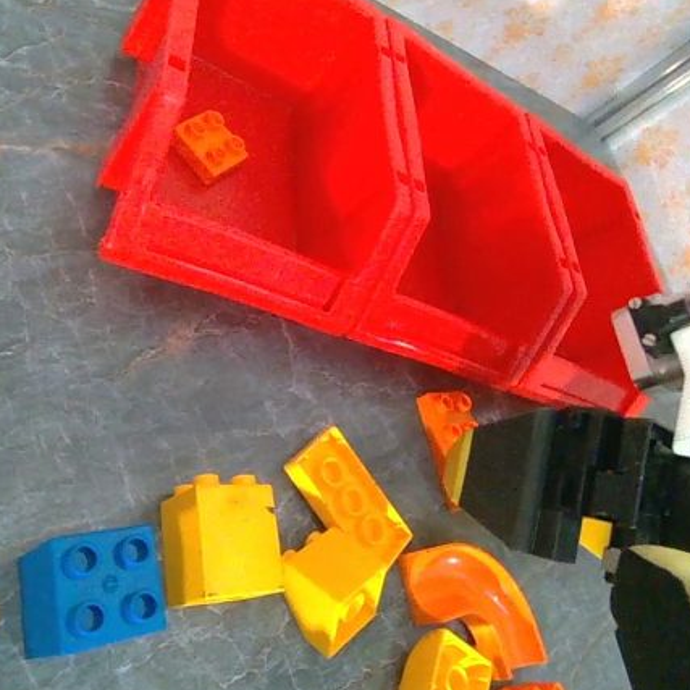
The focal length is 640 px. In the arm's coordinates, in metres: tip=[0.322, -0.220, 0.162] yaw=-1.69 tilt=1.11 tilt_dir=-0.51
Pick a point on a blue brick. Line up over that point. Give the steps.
Blue brick: at (96, 585)
Spot straight below the gripper: (47, 644)
Gap right in the image ≈ 0.009 m
Gap up in the image ≈ 0.016 m
Image right, in the arm's axes = (cos(yaw), sin(yaw)) = (cos(-1.69), sin(-1.69)) = (-0.119, -0.993)
Image up, in the arm's axes = (-sin(yaw), cos(yaw)) = (0.993, -0.119)
Move = gap right × image right + gap up × image up = 0.009 × (-0.119, -0.993) + 0.016 × (0.993, -0.119) = (0.015, -0.011) m
Goal = tip + move = (0.322, -0.220) + (0.015, -0.011) = (0.337, -0.231) m
Distance to move = √(0.015² + (-0.011)²) = 0.019 m
Lined up to begin with (within 0.02 m)? 0.019 < 0.02, so yes
